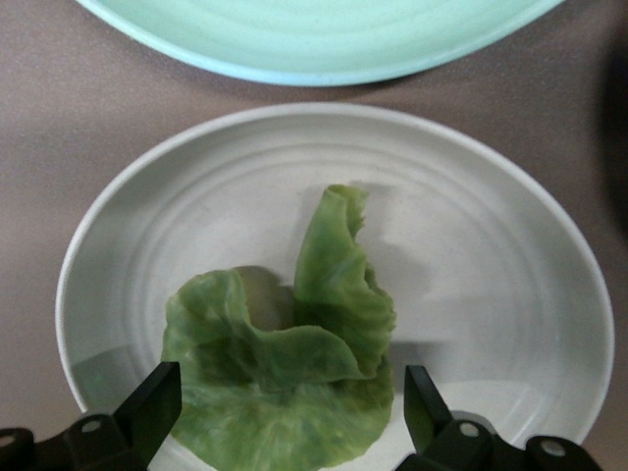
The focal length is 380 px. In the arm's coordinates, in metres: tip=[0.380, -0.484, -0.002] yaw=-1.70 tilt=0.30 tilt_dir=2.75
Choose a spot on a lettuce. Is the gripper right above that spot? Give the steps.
Lettuce: at (285, 383)
Spot straight below the gripper: (293, 383)
Error right in the image: about 0.000 m
Error up in the image: about 0.013 m
Image right, in the arm's axes = (cos(yaw), sin(yaw)) = (cos(-1.70), sin(-1.70)) = (-0.129, -0.992)
Image up, in the arm's axes = (-sin(yaw), cos(yaw)) = (0.992, -0.129)
Move = error right * image right + error up * image up = 0.000 * (-0.129, -0.992) + 0.013 * (0.992, -0.129) = (0.013, -0.002) m
New position = tip + move = (0.380, -0.484) + (0.013, -0.002) = (0.393, -0.486) m
Length of the move = sqrt(0.013^2 + (-0.002)^2) = 0.013 m
Lined up (within 0.02 m)? 0.013 < 0.02, so yes
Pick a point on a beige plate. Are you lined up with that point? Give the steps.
Beige plate: at (471, 256)
Spot straight below the gripper: (293, 383)
Error right in the image: about 0.065 m
Error up in the image: about 0.064 m
Image right, in the arm's axes = (cos(yaw), sin(yaw)) = (cos(-1.70), sin(-1.70)) = (-0.129, -0.992)
Image up, in the arm's axes = (-sin(yaw), cos(yaw)) = (0.992, -0.129)
Move = error right * image right + error up * image up = 0.065 * (-0.129, -0.992) + 0.064 * (0.992, -0.129) = (0.055, -0.073) m
New position = tip + move = (0.380, -0.484) + (0.055, -0.073) = (0.435, -0.557) m
Length of the move = sqrt(0.055^2 + (-0.073)^2) = 0.091 m
Lined up (within 0.02 m)? 0.091 >= 0.02, so no
